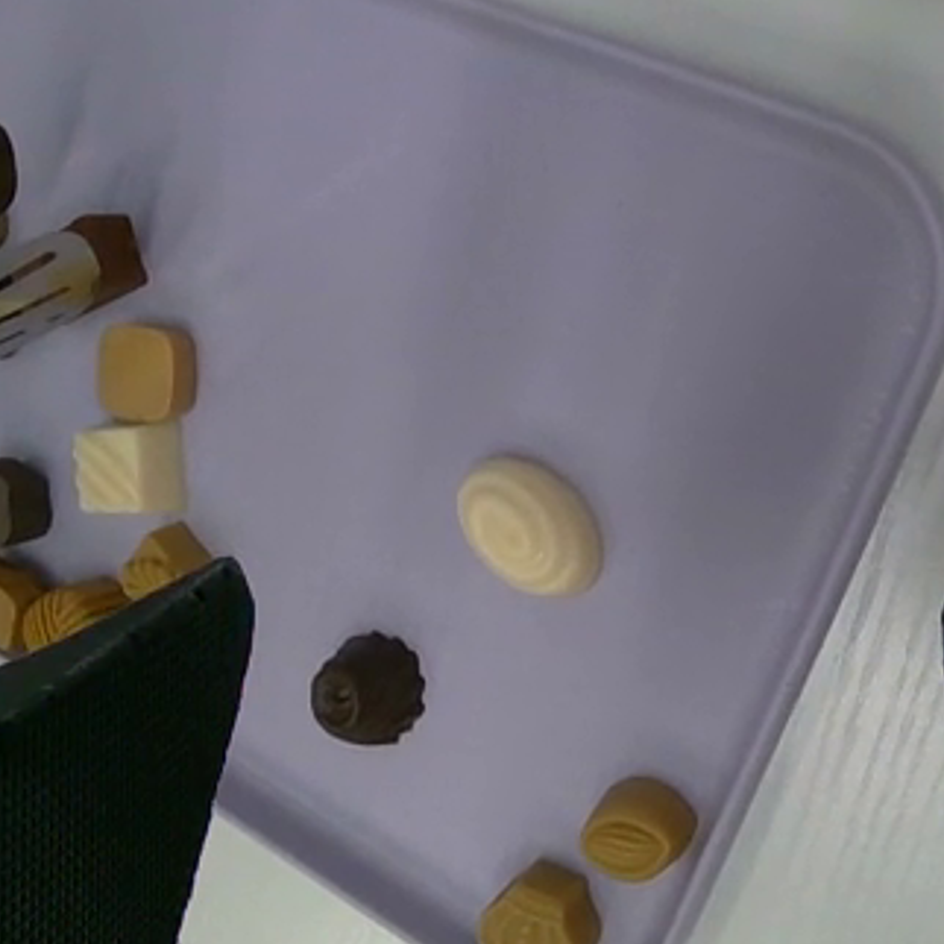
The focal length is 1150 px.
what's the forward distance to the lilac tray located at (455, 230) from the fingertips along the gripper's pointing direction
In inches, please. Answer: 5.4 in ahead.
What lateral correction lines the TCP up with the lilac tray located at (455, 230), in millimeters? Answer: I'd say 36 mm left.
